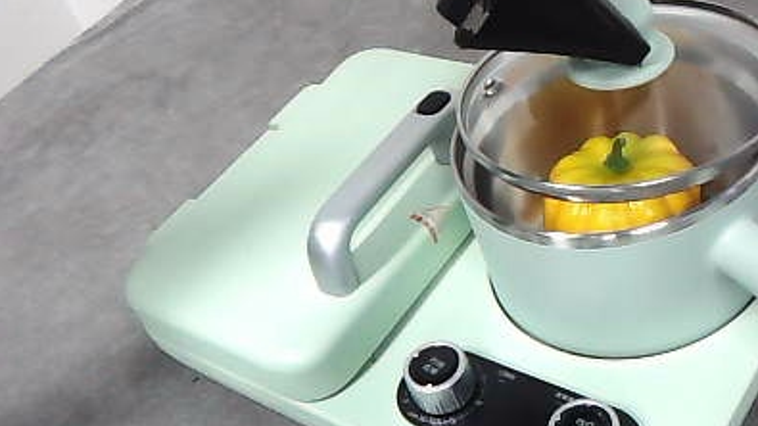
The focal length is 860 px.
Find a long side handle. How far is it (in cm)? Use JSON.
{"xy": [425, 127], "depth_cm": 47.1}
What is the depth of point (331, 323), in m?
0.45
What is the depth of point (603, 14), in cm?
38.3
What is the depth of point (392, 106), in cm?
55.1
